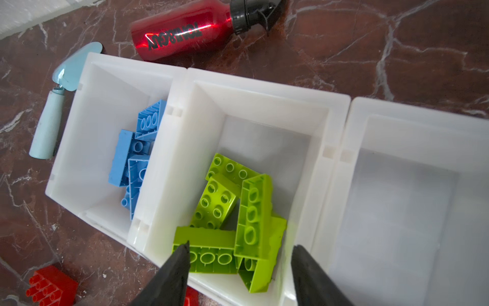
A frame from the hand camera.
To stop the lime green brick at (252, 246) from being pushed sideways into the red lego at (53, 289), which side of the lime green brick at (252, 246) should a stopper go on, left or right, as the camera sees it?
left
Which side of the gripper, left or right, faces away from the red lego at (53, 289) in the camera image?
right
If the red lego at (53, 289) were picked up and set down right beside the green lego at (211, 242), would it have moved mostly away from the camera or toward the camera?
toward the camera
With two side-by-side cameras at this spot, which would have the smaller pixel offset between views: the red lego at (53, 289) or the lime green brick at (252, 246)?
the red lego
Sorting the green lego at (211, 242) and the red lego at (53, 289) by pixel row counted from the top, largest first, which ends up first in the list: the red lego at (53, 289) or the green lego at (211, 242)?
the red lego
